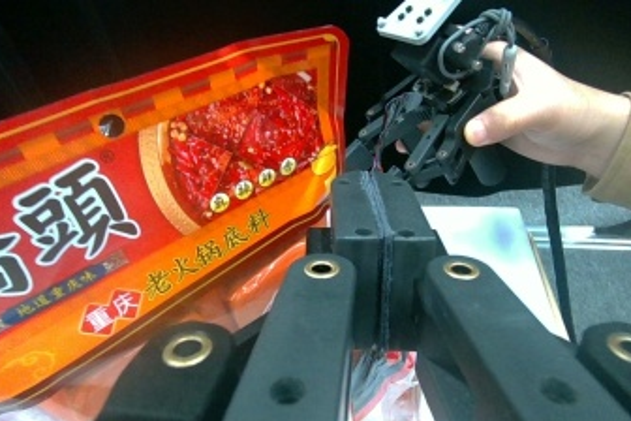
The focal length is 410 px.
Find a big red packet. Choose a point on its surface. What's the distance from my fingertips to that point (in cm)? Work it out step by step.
Where the fingertips would meet: pixel (357, 208), depth ≈ 10.8 cm
Big red packet: pixel (139, 187), depth ≈ 14.5 cm
Forward = object depth − fingertip depth = 14.5 − 10.8 = 3.7 cm
Right of the fingertips ≈ -7.6 cm
Down from the fingertips ≈ -0.9 cm
Total distance = √(forward² + right² + down²) = √(3.7² + (-7.6)² + (-0.9)²) = 8.5 cm
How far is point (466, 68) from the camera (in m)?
0.268
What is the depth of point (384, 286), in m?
0.093
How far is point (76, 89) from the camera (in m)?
1.153
